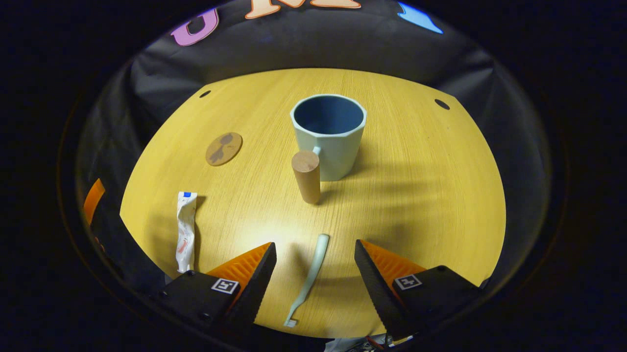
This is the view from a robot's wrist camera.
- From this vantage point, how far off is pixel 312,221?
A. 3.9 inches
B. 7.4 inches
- B. 7.4 inches
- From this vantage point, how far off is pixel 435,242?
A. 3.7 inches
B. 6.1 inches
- B. 6.1 inches
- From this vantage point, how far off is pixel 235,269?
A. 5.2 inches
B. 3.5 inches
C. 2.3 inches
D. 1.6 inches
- B. 3.5 inches
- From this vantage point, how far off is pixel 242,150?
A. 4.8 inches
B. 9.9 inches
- B. 9.9 inches
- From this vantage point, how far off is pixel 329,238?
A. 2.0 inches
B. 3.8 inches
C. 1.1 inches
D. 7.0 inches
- D. 7.0 inches
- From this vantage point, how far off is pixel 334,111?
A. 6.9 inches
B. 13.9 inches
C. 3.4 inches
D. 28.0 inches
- A. 6.9 inches
